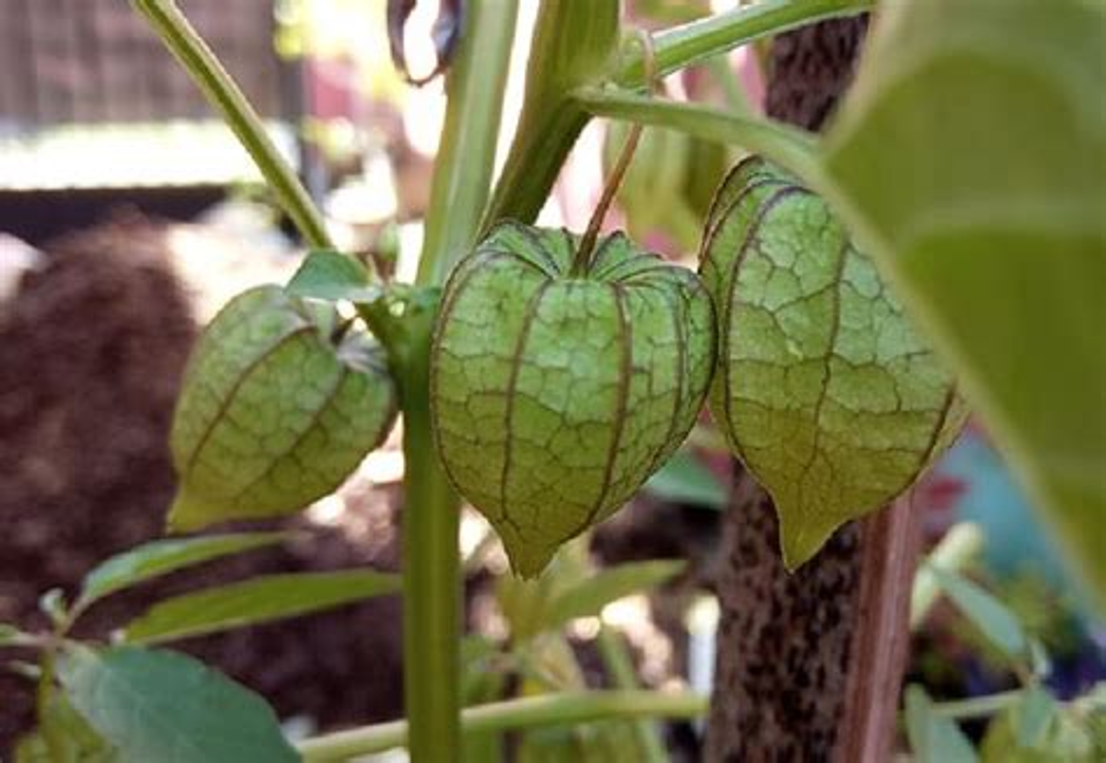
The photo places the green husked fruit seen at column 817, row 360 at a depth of 0.27 metres.
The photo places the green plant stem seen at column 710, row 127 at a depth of 0.26 metres.
